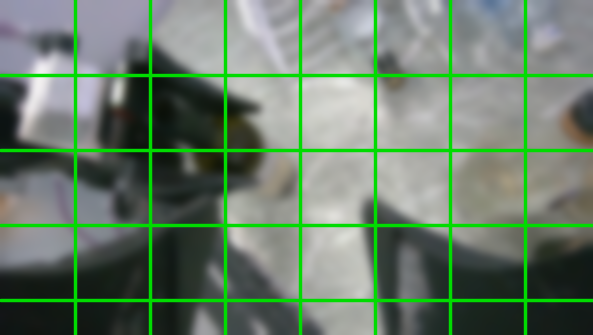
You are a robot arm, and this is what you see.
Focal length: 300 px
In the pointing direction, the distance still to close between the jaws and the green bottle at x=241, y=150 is 0.12 meters.
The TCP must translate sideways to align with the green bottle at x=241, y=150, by 0.05 meters left.
